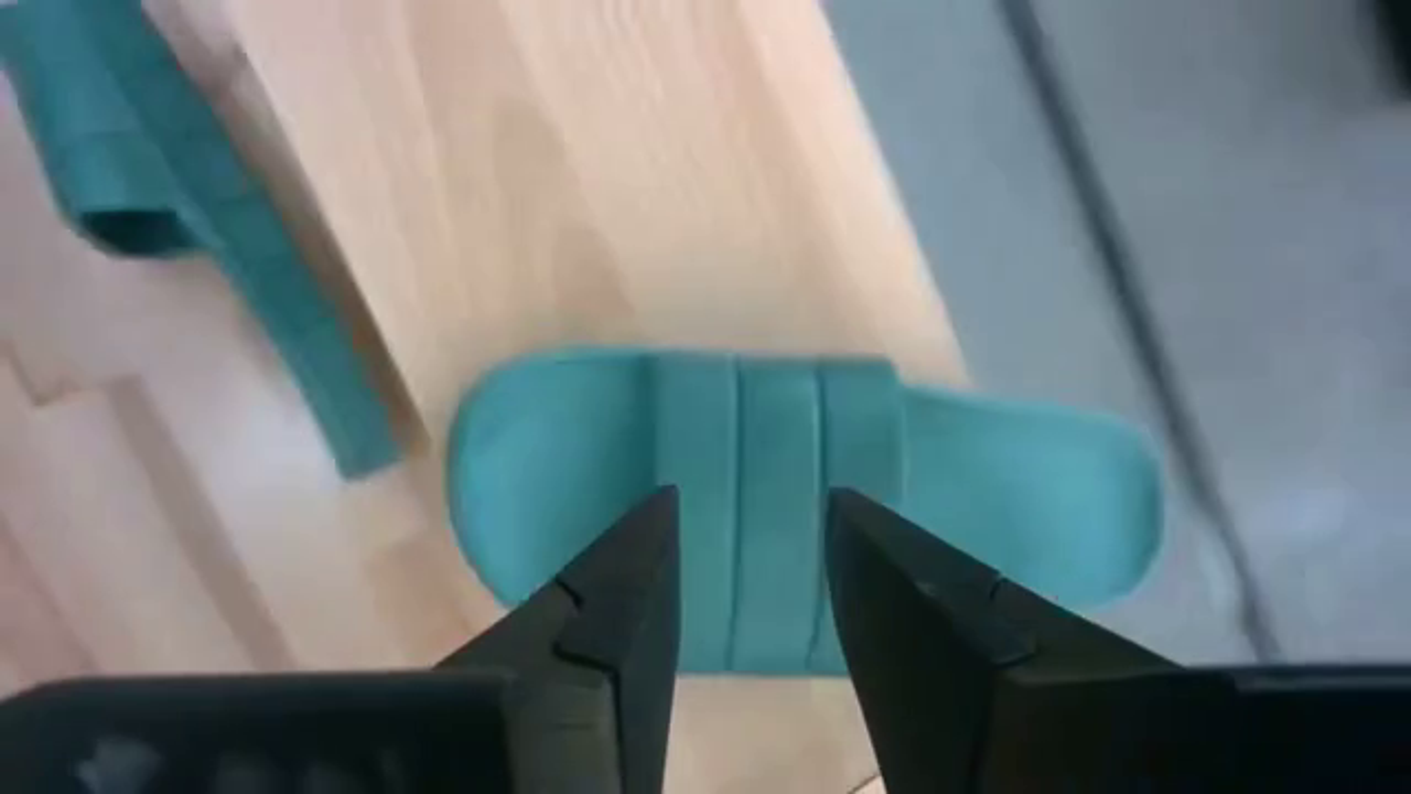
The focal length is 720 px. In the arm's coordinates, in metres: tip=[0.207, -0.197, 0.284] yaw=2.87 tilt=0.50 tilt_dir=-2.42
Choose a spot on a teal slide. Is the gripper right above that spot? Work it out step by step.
Teal slide: pixel (589, 426)
Where the gripper would land: (631, 472)
Offset right in the image ~ -0.012 m
Offset up in the image ~ 0.013 m
Image right, in the arm's axes = (cos(yaw), sin(yaw)) = (cos(2.87), sin(2.87)) = (-0.963, 0.268)
Image up, in the arm's axes = (-sin(yaw), cos(yaw)) = (-0.268, -0.963)
Move = offset right * image right + offset up * image up = -0.012 * (-0.963, 0.268) + 0.013 * (-0.268, -0.963) = (0.008, -0.016) m
Goal = tip + move = (0.207, -0.197) + (0.008, -0.016) = (0.215, -0.213) m
Distance to move = sqrt(0.008**2 + (-0.016)**2) = 0.018 m
Lined up (within 0.02 m)? 0.018 < 0.02, so yes
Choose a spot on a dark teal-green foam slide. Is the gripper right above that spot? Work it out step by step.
Dark teal-green foam slide: pixel (159, 195)
Where the gripper would land: (631, 472)
Offset right in the image ~ -0.156 m
Offset up in the image ~ 0.095 m
Image right, in the arm's axes = (cos(yaw), sin(yaw)) = (cos(2.87), sin(2.87)) = (-0.963, 0.268)
Image up, in the arm's axes = (-sin(yaw), cos(yaw)) = (-0.268, -0.963)
Move = offset right * image right + offset up * image up = -0.156 * (-0.963, 0.268) + 0.095 * (-0.268, -0.963) = (0.125, -0.133) m
Goal = tip + move = (0.207, -0.197) + (0.125, -0.133) = (0.332, -0.330) m
Distance to move = sqrt(0.125**2 + (-0.133)**2) = 0.183 m
Lined up (within 0.02 m)? 0.183 >= 0.02, so no
